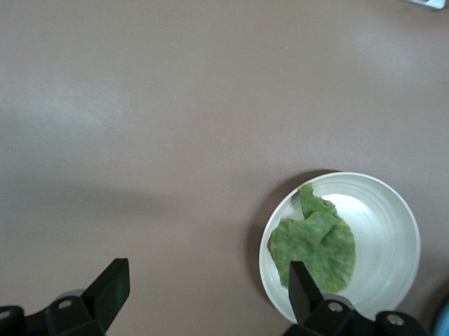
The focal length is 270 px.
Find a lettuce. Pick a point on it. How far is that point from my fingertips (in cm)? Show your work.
Where the fingertips would meet: at (209, 273), depth ≈ 16.4 cm
Lettuce: at (314, 245), depth ≈ 32.3 cm
Ahead = object depth - fingertip depth = 32.3 - 16.4 = 15.9 cm
Right of the fingertips ≈ 11.5 cm
Down from the fingertips ≈ 2.6 cm
Distance = sqrt(ahead^2 + right^2 + down^2) = sqrt(15.9^2 + 11.5^2 + 2.6^2) = 19.8 cm
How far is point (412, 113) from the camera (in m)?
0.339
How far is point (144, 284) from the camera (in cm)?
33.0
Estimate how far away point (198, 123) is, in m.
0.319
